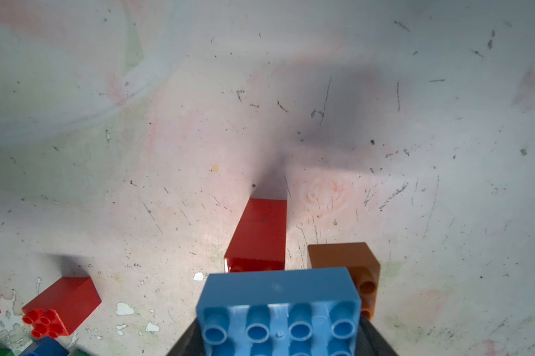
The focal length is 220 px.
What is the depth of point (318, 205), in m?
0.185
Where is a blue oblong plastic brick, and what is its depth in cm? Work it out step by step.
Pixel: (299, 309)
Endpoints: (199, 322), (358, 317)
Size in pixels = √((358 − 199)² + (322 − 317)²) = 159 px
Actual size ≈ 5.9 cm
Depth = focal length × actual size ÷ size in pixels = 220 × 5.9 ÷ 159 = 8.2 cm
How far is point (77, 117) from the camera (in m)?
0.173
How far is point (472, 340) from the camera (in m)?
0.229
